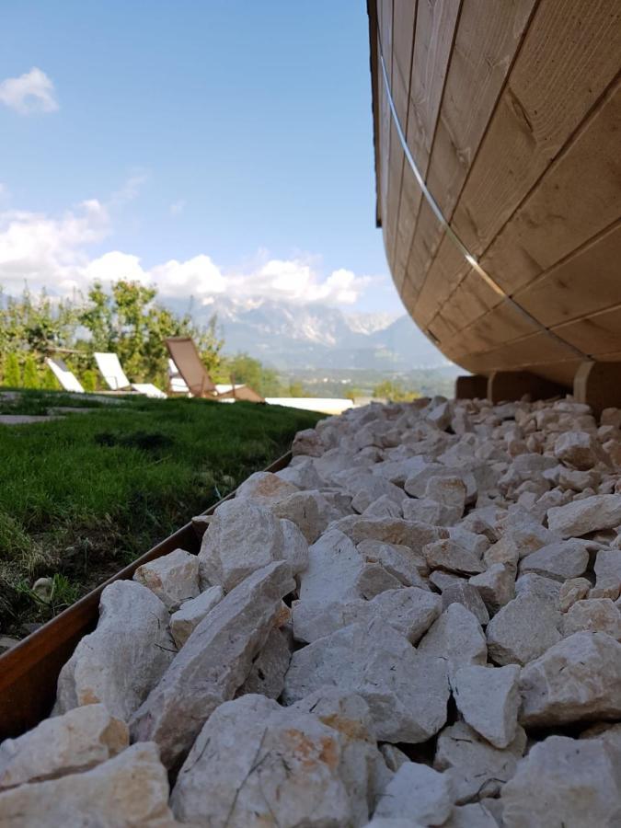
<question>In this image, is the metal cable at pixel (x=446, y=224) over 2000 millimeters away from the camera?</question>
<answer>yes</answer>
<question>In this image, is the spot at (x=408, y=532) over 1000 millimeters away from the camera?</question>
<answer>yes</answer>
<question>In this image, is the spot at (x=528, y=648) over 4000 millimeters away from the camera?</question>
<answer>no</answer>
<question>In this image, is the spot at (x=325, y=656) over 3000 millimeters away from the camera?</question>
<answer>no</answer>
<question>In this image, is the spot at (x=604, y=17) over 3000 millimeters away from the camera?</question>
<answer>no</answer>
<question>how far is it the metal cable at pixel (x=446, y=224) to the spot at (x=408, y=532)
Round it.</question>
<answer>123 centimeters</answer>
